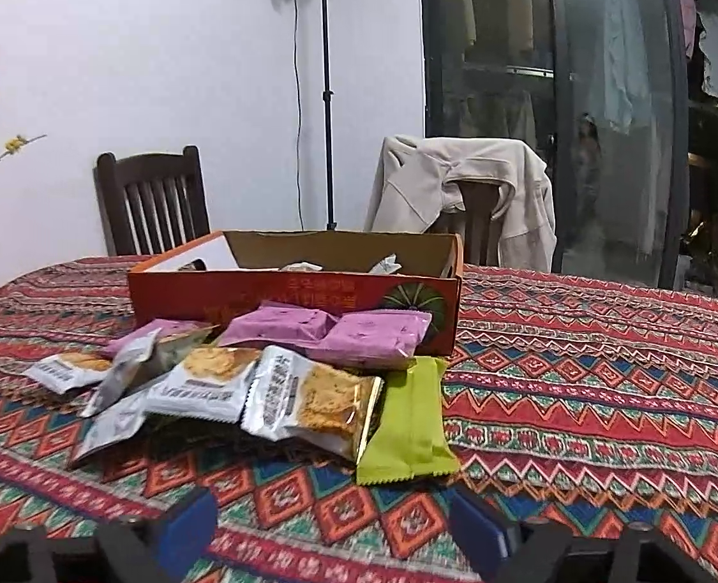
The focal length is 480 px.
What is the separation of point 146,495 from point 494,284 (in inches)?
20.62

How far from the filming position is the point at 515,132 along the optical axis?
2041 millimetres

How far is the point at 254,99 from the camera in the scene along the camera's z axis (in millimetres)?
1615

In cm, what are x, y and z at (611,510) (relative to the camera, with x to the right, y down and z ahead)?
(14.2, 11.3, 21.3)

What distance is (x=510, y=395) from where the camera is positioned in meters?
0.340

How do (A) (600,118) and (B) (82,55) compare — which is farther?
(A) (600,118)

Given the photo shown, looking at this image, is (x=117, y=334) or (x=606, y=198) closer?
(x=117, y=334)

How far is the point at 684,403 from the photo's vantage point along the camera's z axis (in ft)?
1.054

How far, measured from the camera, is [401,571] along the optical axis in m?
0.183

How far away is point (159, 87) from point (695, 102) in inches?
115.01

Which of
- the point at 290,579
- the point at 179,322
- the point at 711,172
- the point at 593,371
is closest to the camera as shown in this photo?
the point at 290,579

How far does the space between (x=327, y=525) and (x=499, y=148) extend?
4.151ft

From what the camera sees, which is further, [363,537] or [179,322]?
[179,322]

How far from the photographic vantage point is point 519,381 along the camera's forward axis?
0.363 metres

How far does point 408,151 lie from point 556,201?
3.255ft

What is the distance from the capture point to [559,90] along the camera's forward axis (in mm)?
1841

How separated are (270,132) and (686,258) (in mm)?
3137

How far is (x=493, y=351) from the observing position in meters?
0.419

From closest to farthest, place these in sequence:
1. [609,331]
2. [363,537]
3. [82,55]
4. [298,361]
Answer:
[363,537], [298,361], [609,331], [82,55]

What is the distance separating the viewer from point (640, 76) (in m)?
1.979

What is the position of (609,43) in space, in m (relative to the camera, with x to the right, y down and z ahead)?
(1.291, -1.364, 1.989)

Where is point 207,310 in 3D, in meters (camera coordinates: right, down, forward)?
(-0.144, 0.015, 0.440)

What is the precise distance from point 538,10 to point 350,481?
7.551 ft
